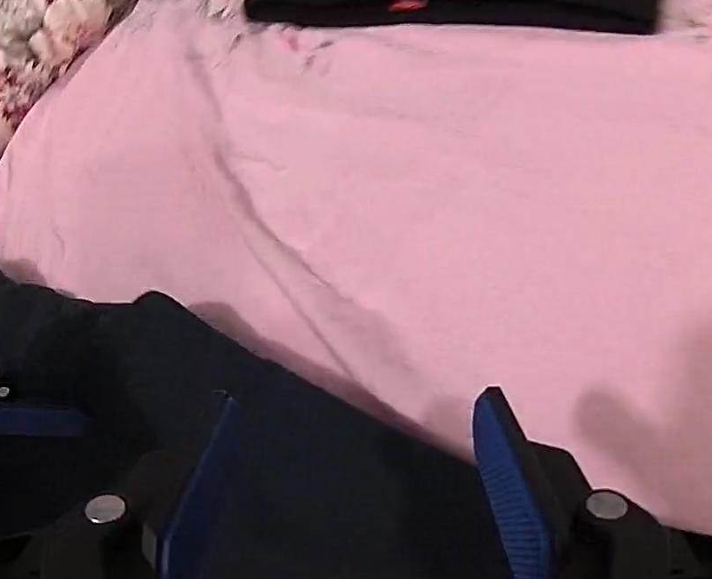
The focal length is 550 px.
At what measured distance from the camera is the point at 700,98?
0.219 m

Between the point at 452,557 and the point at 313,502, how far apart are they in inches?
2.07

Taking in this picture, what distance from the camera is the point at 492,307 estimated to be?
213 millimetres

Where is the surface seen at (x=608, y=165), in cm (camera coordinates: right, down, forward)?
(11.4, -5.5, 22.3)

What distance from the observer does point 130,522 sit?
0.234ft

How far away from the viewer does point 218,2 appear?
408 mm

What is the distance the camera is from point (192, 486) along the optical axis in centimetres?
8.2

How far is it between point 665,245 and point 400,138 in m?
0.141

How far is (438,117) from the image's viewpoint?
0.884ft

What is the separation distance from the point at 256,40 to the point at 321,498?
0.310m

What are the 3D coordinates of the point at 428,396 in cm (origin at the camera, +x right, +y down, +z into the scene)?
(2.7, 4.1, 20.4)

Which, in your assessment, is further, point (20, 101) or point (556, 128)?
point (20, 101)

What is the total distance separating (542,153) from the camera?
0.781 feet

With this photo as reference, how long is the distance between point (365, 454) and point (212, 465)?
0.101m

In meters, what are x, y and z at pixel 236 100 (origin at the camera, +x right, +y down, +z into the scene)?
(-0.079, -0.122, 0.335)

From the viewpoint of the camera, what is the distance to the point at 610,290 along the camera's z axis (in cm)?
19.8

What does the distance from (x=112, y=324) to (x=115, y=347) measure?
0.013m

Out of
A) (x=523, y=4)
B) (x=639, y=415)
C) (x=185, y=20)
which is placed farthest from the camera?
(x=185, y=20)

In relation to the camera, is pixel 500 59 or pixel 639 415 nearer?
pixel 639 415

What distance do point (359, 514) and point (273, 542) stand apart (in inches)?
1.32

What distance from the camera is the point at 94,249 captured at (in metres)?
0.317

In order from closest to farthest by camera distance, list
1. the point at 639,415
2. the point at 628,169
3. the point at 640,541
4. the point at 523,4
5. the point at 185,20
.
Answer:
1. the point at 640,541
2. the point at 639,415
3. the point at 628,169
4. the point at 523,4
5. the point at 185,20
